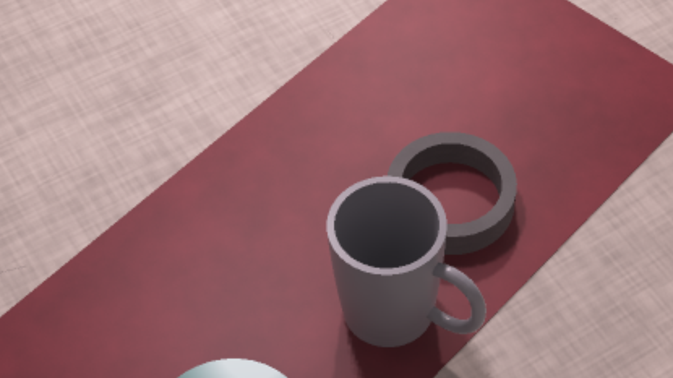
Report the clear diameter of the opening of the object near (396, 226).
0.069 m.

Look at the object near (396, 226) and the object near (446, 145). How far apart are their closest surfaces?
0.022 m.

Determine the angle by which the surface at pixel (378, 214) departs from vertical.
3 degrees.

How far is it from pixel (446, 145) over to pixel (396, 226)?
0.113 m.

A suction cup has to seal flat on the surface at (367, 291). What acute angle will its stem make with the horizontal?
2 degrees.

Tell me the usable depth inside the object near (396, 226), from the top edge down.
0.099 m.

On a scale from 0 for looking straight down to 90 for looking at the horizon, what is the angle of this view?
37 degrees.

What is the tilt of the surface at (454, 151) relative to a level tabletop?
88 degrees.

